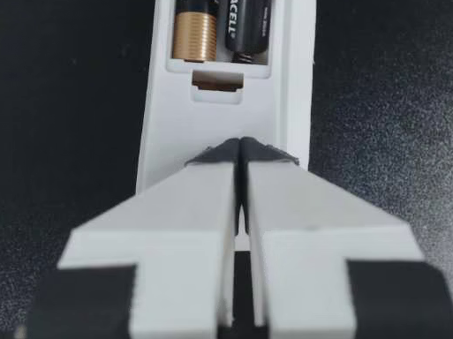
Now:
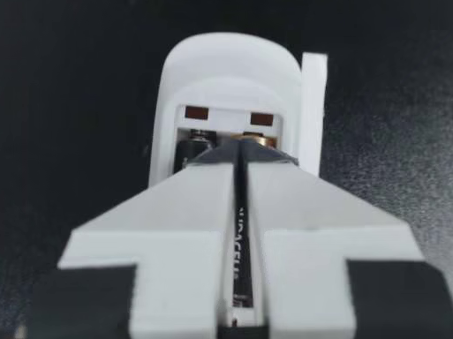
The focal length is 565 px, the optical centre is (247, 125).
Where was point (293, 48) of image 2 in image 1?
out of view
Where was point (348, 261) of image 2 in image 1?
on the gripper
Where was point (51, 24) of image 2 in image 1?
out of view
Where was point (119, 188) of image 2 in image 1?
out of view
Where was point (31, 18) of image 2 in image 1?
out of view
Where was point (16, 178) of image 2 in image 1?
out of view
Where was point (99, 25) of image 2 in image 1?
out of view
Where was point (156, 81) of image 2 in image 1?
out of view
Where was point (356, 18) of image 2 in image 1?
out of view
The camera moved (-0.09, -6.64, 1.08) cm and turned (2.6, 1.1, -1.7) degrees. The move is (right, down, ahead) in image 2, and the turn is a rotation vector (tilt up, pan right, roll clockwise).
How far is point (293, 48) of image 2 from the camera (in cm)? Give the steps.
Same point in image 1: out of view, so can't triangulate
Estimated depth ≈ 20.6 cm
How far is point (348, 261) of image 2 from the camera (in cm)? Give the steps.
Same point in image 1: it moves with the camera, so can't triangulate
Estimated depth ≈ 6.1 cm
